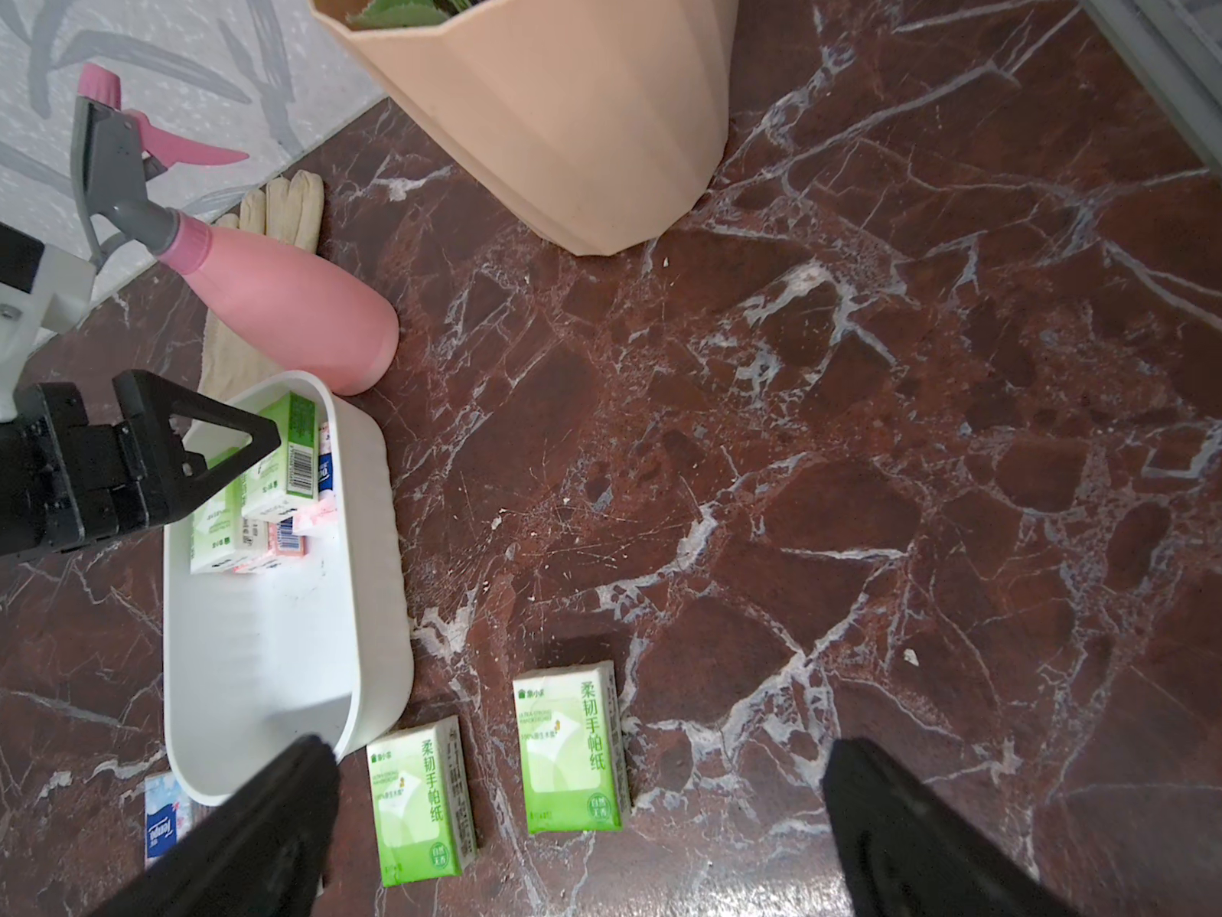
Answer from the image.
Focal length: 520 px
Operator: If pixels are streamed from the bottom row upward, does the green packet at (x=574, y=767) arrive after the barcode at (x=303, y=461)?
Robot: no
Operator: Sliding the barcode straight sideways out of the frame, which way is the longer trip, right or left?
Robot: right
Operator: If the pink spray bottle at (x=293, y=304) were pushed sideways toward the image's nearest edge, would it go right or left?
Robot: left
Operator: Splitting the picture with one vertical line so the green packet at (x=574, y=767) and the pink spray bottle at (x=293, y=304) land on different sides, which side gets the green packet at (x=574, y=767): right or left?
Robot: right
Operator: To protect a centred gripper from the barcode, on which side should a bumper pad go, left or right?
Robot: left
